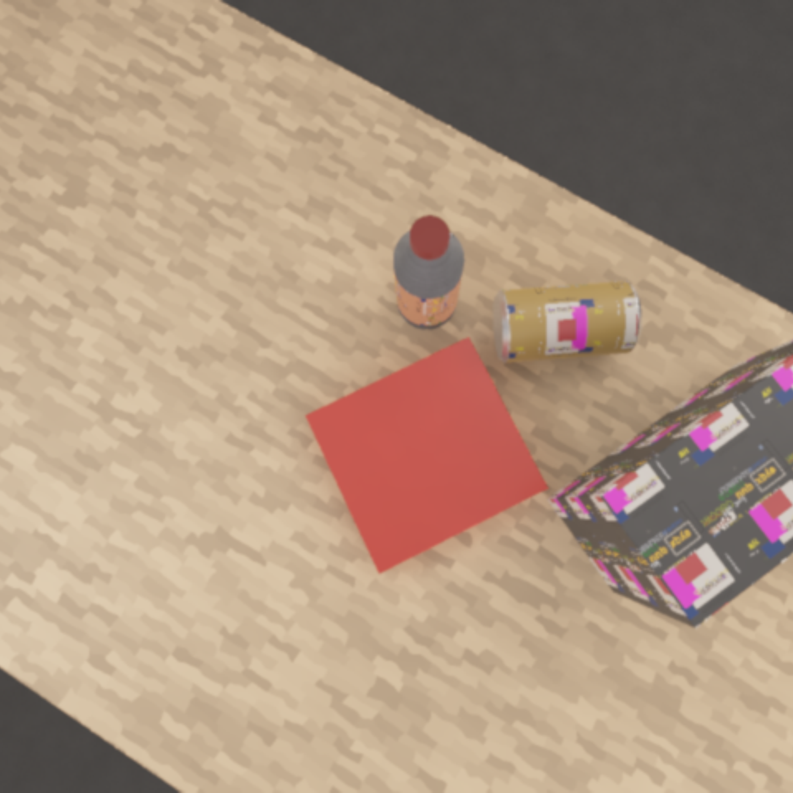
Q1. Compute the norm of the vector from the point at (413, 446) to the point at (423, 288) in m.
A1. 0.14 m

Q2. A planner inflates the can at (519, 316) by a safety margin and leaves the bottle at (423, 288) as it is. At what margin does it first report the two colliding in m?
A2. 0.03 m

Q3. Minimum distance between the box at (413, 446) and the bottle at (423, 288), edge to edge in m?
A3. 0.03 m

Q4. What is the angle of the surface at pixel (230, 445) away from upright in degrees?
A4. 90°

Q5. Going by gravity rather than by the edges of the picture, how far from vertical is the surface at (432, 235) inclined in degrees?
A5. 90°

